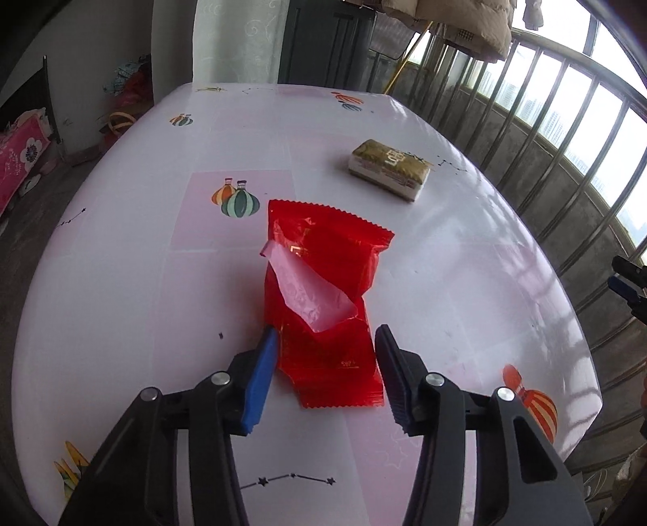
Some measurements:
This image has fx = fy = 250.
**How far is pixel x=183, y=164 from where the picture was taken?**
0.209 meters

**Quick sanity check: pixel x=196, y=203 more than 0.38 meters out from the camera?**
No

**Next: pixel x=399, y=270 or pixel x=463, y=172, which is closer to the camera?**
Pixel x=399, y=270

